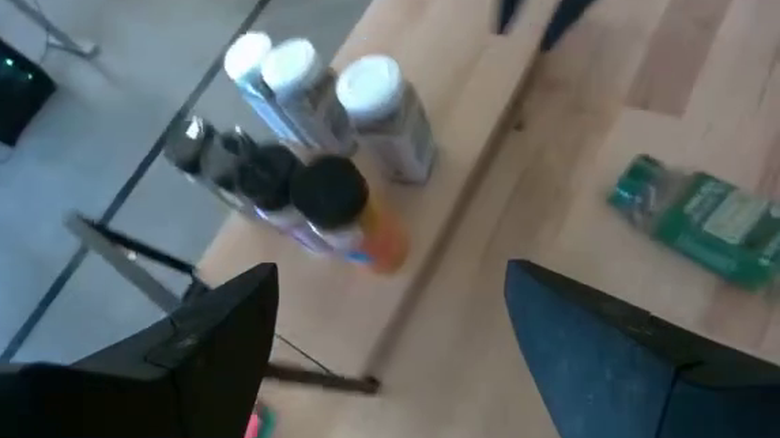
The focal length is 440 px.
* **gripper tip distance to the white-lidded spice jar at (379, 99) (metres):** 0.187
